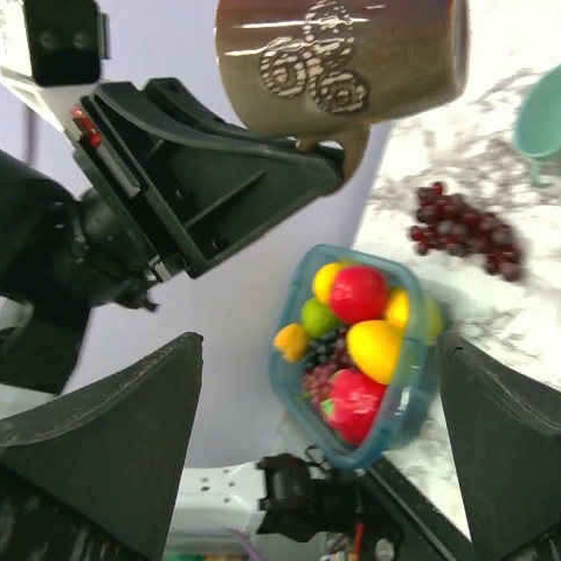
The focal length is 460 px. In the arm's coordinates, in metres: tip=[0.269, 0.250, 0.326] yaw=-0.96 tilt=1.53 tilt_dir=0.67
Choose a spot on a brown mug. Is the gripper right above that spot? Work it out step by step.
Brown mug: at (314, 70)
Going straight down, the gripper lands: right of the picture
Offset right in the picture ≈ 0.037 m (as if seen from straight overhead; perspective puts the point's pixel left of the landing spot)
Offset up in the picture ≈ 0.085 m
Picture right, in the arm's axes = (cos(yaw), sin(yaw)) = (cos(-0.96), sin(-0.96)) = (0.574, -0.819)
Picture up, in the arm's axes = (-sin(yaw), cos(yaw)) = (0.819, 0.574)
Move = offset right × picture right + offset up × picture up = 0.037 × (0.574, -0.819) + 0.085 × (0.819, 0.574) = (0.091, 0.018) m
Goal = tip + move = (0.269, 0.250) + (0.091, 0.018) = (0.360, 0.268) m
Distance to move = √(0.091² + 0.018²) = 0.093 m
Lined up (within 0.02 m)? 0.093 ≥ 0.02, so no
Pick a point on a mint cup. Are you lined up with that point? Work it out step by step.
Mint cup: at (559, 122)
Going straight down, the gripper lands: right of the picture
Offset right in the picture ≈ 0.000 m
Offset up in the picture ≈ 0.333 m
Picture right, in the arm's axes = (cos(yaw), sin(yaw)) = (cos(-0.96), sin(-0.96)) = (0.574, -0.819)
Picture up, in the arm's axes = (-sin(yaw), cos(yaw)) = (0.819, 0.574)
Move = offset right × picture right + offset up × picture up = 0.000 × (0.574, -0.819) + 0.333 × (0.819, 0.574) = (0.273, 0.191) m
Goal = tip + move = (0.269, 0.250) + (0.273, 0.191) = (0.542, 0.441) m
Distance to move = √(0.273² + 0.191²) = 0.333 m
Lined up (within 0.02 m)? 0.333 ≥ 0.02, so no
